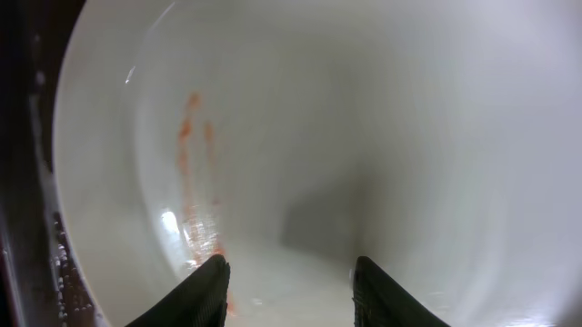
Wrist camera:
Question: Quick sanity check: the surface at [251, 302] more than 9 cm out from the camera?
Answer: yes

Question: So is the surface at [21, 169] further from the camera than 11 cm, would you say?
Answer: yes

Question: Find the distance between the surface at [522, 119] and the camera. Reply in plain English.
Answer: I'd say 7.5 cm.

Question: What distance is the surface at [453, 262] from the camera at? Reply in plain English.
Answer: Its depth is about 8.9 cm.

